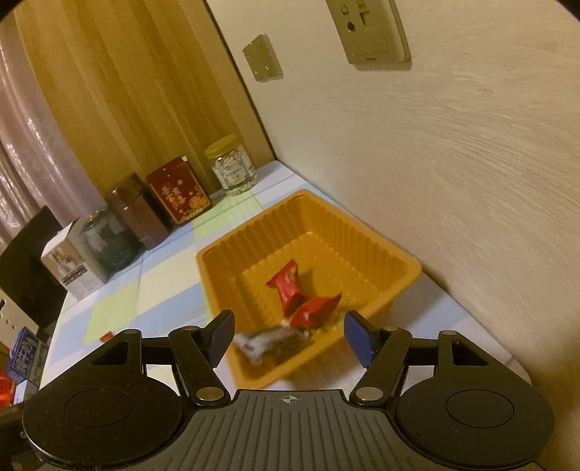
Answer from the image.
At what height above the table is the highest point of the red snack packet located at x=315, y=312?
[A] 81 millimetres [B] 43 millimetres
[B]
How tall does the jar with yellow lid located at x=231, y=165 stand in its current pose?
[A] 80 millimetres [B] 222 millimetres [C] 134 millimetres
[C]
